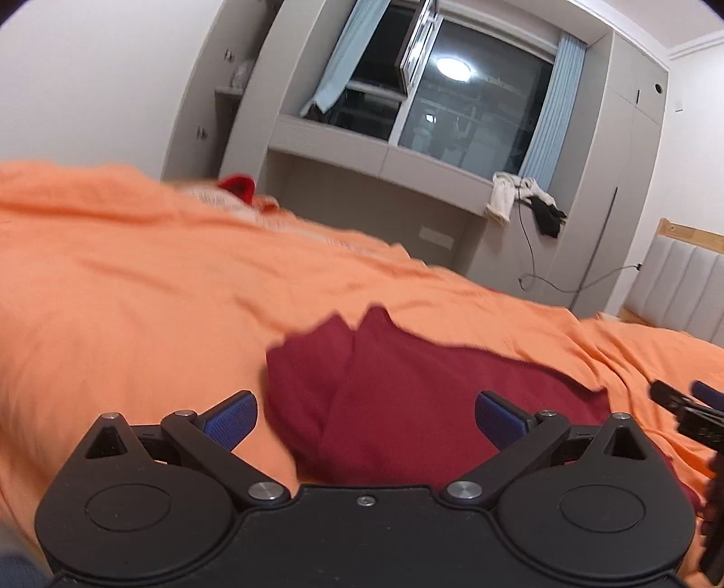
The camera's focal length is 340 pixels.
Estimate, in the real 3D scene, the distance from the orange bedspread at [136, 290] to the dark red garment at [407, 389].
a) 3 centimeters
b) 6 centimeters
c) 12 centimeters
d) 25 centimeters
d
In this image, which is closer: pixel [501, 209] or the orange bedspread at [136, 290]?
a) the orange bedspread at [136, 290]
b) pixel [501, 209]
a
I need to know which of pixel [442, 266] and the dark red garment at [407, 389] is farther from the camera.
a) the dark red garment at [407, 389]
b) pixel [442, 266]
b
What's the distance to pixel [345, 223] from the camera position?
a) 231 centimeters
b) 488 centimeters
c) 1028 centimeters
a
Give me the depth of pixel [427, 41].
a) 192 centimeters
b) 301 centimeters
a
300 centimeters: is pixel [428, 94] farther than that from the camera?
a) No
b) Yes
a
What's the z-distance of pixel [477, 227] from the camera?
a) 100 centimeters
b) 194 centimeters
b
camera to pixel [399, 556] distance pls
a) 5 centimeters
b) 9 centimeters
c) 1 centimeter
d) 2 centimeters
a
